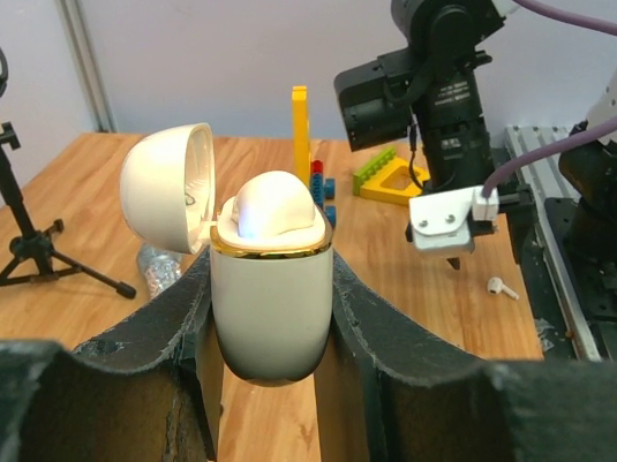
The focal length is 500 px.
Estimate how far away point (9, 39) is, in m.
0.736
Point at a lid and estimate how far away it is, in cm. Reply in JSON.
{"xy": [168, 165], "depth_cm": 8.2}
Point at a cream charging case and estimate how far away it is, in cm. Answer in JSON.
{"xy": [270, 272], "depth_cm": 8.1}
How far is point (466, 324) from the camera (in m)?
0.493
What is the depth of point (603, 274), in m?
0.519
